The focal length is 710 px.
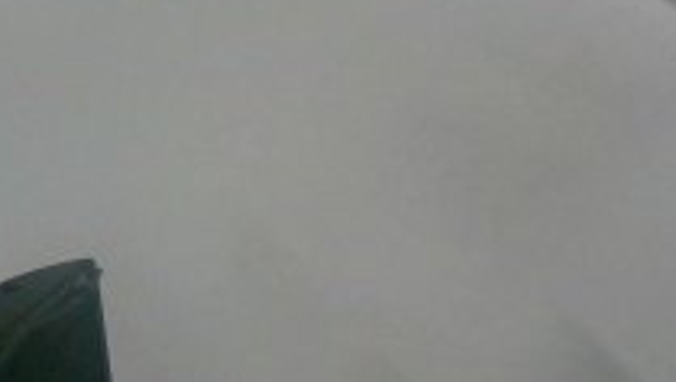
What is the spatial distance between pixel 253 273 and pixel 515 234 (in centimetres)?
5.5

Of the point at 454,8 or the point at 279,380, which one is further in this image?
the point at 454,8

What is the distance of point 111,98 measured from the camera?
0.576 feet

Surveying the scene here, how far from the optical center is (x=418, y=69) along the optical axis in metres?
0.169

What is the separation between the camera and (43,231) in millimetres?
158

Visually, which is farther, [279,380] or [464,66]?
[464,66]

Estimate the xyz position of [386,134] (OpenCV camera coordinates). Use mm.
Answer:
(11, -13, 160)

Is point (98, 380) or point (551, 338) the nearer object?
point (98, 380)

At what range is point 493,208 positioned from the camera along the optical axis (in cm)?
14.6

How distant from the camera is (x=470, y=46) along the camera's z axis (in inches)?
6.72

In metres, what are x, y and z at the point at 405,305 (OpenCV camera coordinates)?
(0.014, 0.023, 0.138)

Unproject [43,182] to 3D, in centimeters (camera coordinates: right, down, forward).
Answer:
(-6.6, -0.1, 16.5)

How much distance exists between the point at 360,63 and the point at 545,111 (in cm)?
4.5

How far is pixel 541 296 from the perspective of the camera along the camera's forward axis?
0.135 meters

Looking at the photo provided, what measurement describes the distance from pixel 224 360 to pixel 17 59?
0.101 meters

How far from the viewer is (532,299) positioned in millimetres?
135

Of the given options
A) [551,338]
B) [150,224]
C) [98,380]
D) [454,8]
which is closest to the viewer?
[98,380]

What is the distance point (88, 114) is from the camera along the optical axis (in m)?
0.173

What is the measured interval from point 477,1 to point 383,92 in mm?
36

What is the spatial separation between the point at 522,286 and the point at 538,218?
0.052 feet

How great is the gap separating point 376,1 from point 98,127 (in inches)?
2.95

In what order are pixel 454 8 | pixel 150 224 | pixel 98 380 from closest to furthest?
pixel 98 380
pixel 150 224
pixel 454 8

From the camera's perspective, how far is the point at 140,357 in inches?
5.48
